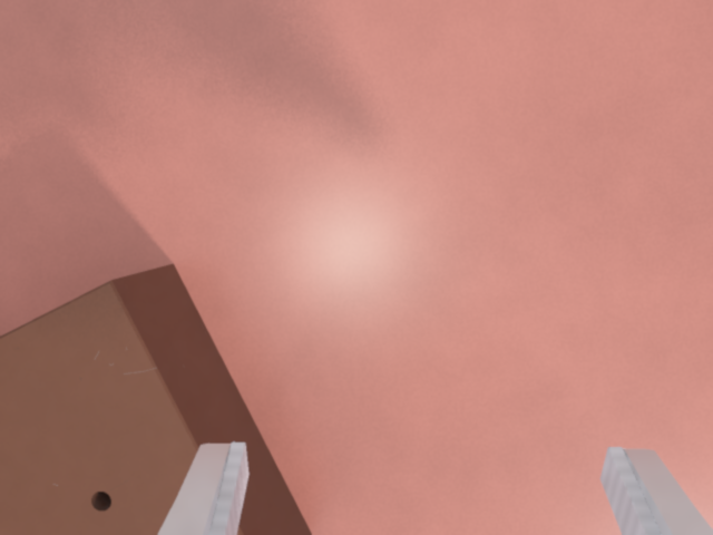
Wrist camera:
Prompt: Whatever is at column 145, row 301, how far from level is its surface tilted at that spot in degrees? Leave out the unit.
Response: 90

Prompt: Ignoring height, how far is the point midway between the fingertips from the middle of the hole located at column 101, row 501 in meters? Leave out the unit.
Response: 0.071

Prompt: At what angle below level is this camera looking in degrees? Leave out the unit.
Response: 84

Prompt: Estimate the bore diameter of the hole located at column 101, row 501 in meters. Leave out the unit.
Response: 0.004

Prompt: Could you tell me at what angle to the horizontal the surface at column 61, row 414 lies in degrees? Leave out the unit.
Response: 0

